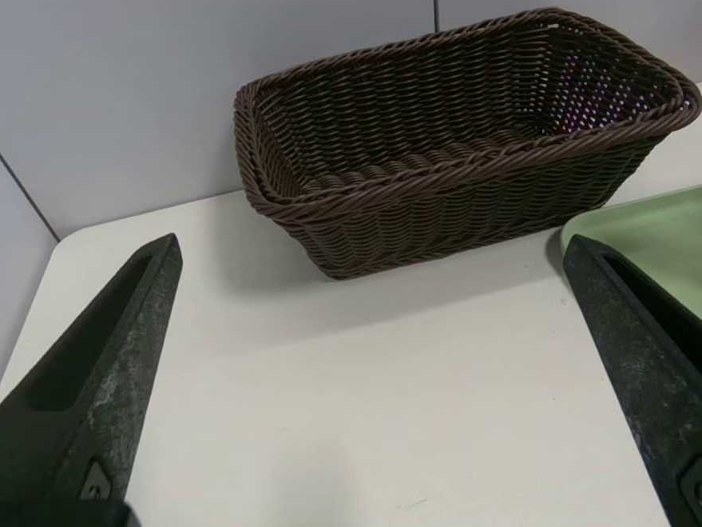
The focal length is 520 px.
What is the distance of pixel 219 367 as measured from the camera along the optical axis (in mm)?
353

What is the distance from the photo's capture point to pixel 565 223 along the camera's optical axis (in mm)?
400

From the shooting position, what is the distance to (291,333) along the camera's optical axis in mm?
365

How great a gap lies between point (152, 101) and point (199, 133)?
0.160 ft

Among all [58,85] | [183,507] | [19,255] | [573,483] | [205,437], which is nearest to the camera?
[573,483]

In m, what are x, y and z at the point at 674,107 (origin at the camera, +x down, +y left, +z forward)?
(-0.094, -0.195, 0.318)

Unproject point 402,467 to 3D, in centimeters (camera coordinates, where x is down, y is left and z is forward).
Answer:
(11.2, -2.8, 28.3)

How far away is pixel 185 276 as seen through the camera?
43.0cm

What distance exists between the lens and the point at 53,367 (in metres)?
0.079

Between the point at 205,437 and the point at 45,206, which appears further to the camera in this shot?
the point at 45,206

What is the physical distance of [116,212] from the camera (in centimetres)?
50.5

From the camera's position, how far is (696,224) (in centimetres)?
37.6

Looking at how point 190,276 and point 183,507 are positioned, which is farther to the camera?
point 190,276

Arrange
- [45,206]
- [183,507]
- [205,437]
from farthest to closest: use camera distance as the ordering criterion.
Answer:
1. [45,206]
2. [205,437]
3. [183,507]

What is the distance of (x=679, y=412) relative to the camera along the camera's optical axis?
0.268ft

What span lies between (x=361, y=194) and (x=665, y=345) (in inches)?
8.85

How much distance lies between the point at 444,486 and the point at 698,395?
21.8 cm

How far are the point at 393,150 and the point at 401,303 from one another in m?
0.179

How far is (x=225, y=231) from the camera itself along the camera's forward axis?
46.7 cm

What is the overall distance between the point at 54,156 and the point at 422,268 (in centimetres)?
34.6

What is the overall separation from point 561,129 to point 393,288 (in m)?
0.219

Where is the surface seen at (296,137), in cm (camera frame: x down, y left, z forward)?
(-11.4, 5.0, 46.6)

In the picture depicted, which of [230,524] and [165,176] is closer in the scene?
[230,524]
